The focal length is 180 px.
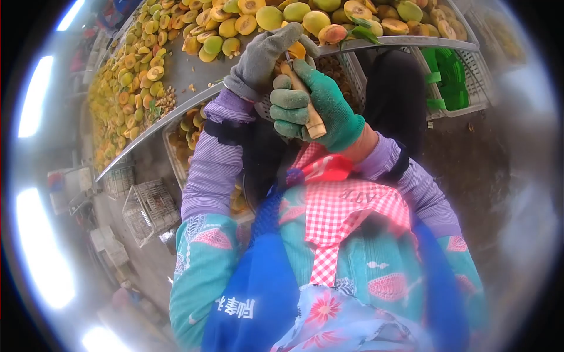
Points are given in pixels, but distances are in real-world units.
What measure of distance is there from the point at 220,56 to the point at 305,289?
0.532 meters

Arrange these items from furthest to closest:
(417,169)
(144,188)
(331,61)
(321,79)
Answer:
1. (144,188)
2. (331,61)
3. (417,169)
4. (321,79)

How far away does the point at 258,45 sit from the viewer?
185 millimetres

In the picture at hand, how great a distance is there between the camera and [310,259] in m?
0.181

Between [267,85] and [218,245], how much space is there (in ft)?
0.743

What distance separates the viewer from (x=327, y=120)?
0.201 m

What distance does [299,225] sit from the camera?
0.709 ft

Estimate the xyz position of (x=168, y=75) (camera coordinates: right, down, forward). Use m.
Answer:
(-0.431, -0.354, 0.459)

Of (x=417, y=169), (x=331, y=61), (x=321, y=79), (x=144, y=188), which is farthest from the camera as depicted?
(x=144, y=188)

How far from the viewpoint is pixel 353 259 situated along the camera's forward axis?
0.172 meters

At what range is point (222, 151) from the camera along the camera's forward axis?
0.261 meters

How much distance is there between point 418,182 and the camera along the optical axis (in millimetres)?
222

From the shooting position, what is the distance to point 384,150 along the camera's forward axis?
0.220m

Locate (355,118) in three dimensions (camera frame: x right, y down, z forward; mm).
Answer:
(84, -72, 213)

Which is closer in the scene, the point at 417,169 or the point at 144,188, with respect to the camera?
the point at 417,169

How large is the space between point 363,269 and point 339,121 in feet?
0.561

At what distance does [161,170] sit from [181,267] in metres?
1.281

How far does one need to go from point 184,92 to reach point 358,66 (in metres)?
0.529

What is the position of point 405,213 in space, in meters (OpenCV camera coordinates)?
(0.133, 0.044, 0.172)

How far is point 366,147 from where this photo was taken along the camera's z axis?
225mm

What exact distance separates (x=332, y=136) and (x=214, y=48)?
41.3 cm
